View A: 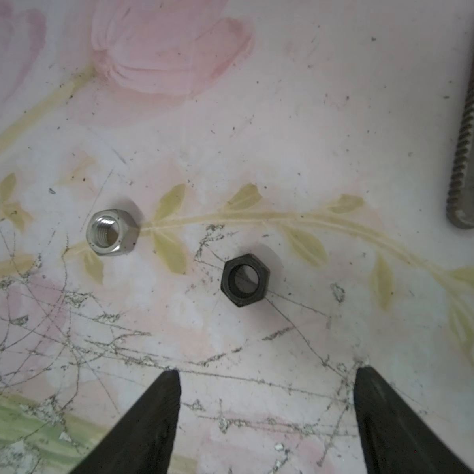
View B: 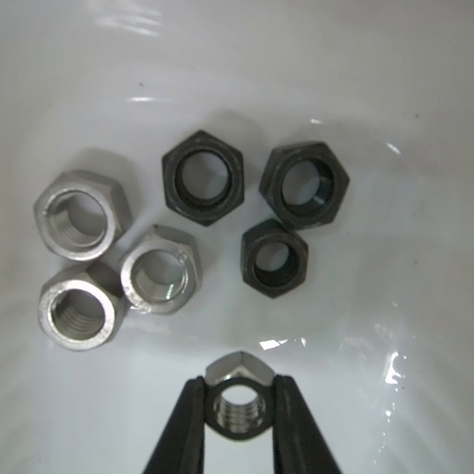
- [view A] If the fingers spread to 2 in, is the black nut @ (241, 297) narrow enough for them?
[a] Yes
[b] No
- [a] Yes
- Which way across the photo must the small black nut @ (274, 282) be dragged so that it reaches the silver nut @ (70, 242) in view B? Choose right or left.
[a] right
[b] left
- [b] left
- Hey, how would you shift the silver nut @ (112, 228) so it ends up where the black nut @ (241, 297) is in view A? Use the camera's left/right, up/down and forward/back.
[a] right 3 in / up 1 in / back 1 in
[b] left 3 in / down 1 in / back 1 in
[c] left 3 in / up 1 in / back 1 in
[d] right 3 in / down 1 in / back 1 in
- [d] right 3 in / down 1 in / back 1 in
